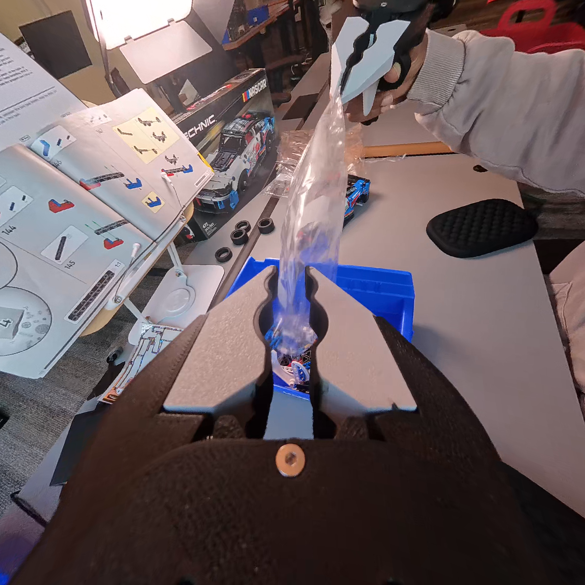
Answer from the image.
As for the surface at (x=171, y=38) and the surface at (x=533, y=296), the farther away is the surface at (x=171, y=38).
Seen from the camera, the surface at (x=174, y=26) lies at a depth of 0.50 m.
Taking depth into account, the surface at (x=174, y=26) and the surface at (x=199, y=78) are 0.09 m apart.
The distance from the camera to the surface at (x=496, y=35) is 1.00 m.
Looking at the surface at (x=199, y=78) and the surface at (x=428, y=90), what sits nearer the lens is the surface at (x=428, y=90).
The straight-line distance between the surface at (x=496, y=35) and the surface at (x=554, y=311) is 1.30 m.
The camera is separated from the surface at (x=554, y=311) by 0.40 m.
Measured in 3D, the distance from the surface at (x=428, y=90) to the surface at (x=533, y=296) is 0.36 m.
